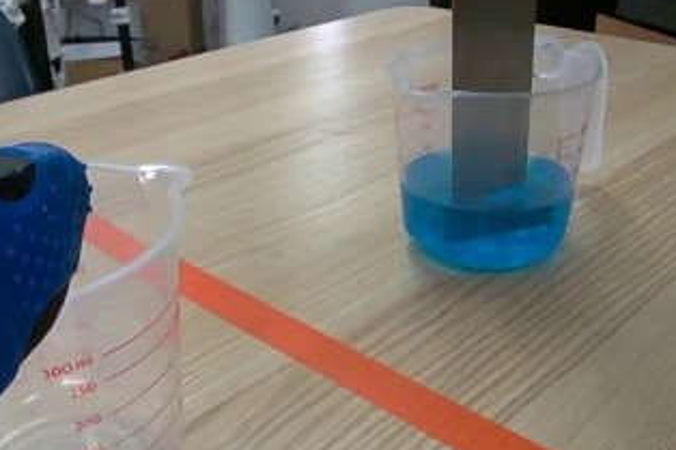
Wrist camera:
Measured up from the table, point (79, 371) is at 6 cm.
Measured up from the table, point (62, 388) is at 6 cm.
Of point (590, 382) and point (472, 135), point (472, 135) is higher.
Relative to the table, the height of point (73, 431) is 4 cm.
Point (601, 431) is 0 cm above the table.
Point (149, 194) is 8 cm above the table.
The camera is 18 cm above the table.
